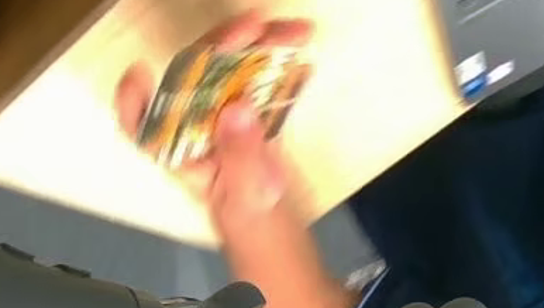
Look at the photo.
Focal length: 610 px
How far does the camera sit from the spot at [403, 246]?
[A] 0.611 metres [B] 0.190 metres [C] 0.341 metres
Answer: A
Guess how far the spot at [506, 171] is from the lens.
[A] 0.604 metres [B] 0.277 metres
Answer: A
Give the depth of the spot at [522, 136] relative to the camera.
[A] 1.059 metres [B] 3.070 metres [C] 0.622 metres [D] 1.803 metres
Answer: C
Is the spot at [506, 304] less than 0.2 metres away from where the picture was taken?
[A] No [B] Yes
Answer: A
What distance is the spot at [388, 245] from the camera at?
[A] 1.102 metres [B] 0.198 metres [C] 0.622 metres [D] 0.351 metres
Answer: C
